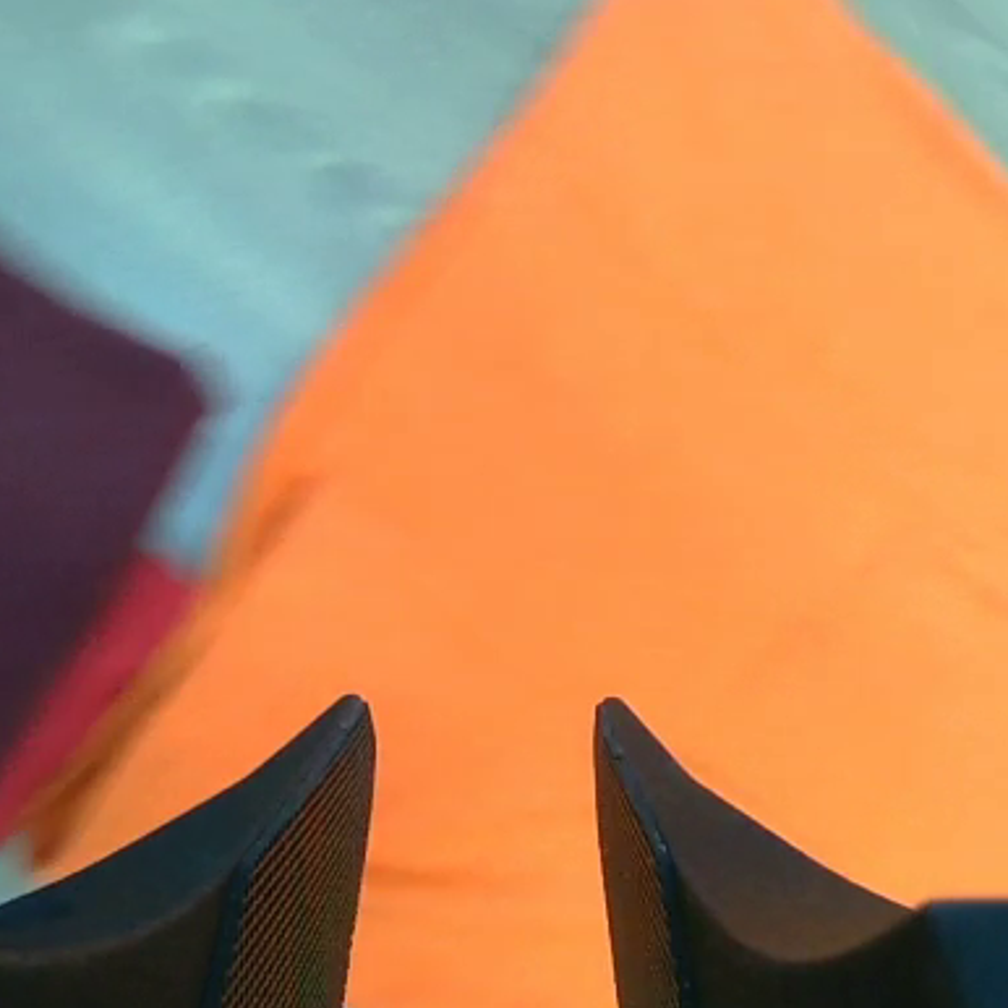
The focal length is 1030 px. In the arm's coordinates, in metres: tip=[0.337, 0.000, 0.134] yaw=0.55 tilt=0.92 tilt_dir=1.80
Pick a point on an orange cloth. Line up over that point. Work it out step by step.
Orange cloth: at (737, 421)
Spot straight below the gripper: (315, 657)
Gap right in the picture ≈ 0.126 m
Gap up in the picture ≈ 0.066 m
Picture right, in the arm's axes = (cos(yaw), sin(yaw)) = (cos(0.55), sin(0.55)) = (0.853, 0.523)
Picture up, in the arm's axes = (-sin(yaw), cos(yaw)) = (-0.523, 0.853)
Move = gap right × picture right + gap up × picture up = 0.126 × (0.853, 0.523) + 0.066 × (-0.523, 0.853) = (0.073, 0.122) m
Goal = tip + move = (0.337, 0.000) + (0.073, 0.122) = (0.410, 0.122) m
Length of the move = √(0.073² + 0.122²) = 0.142 m
Already lined up (within 0.02 m)? 0.142 ≥ 0.02, so no
